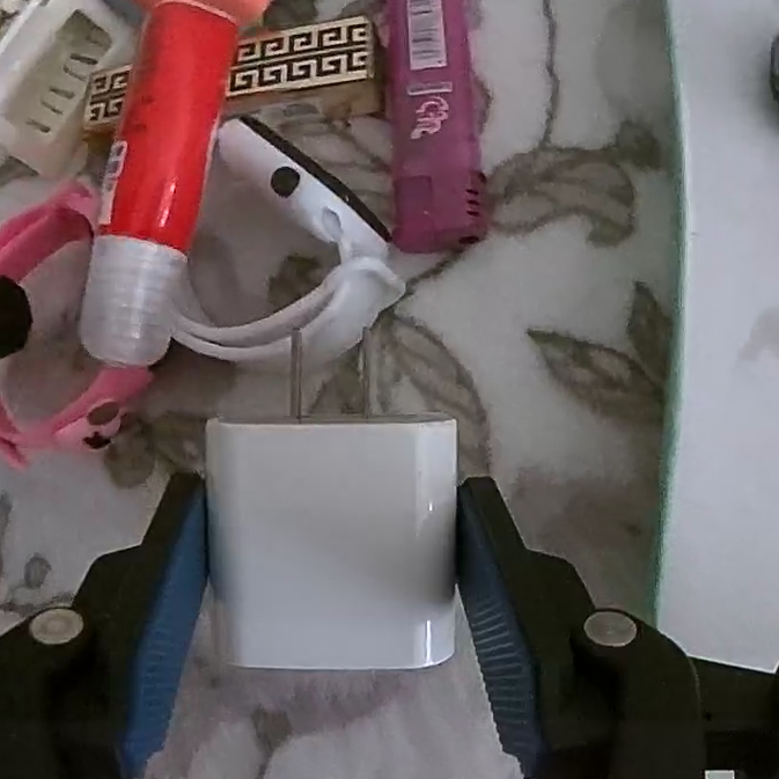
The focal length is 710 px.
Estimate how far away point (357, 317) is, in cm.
14.3
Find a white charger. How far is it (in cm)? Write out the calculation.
Location: (326, 515)
Edges: (208, 501), (455, 501)
Size in pixels = 455 - 208 = 247 px
Physical size ≈ 3.9 cm
Distance from the camera = focal length * physical size / size in pixels = 710 * 3.9 / 247 = 11.2 cm
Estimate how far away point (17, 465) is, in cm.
16.5
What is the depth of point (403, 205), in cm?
15.1
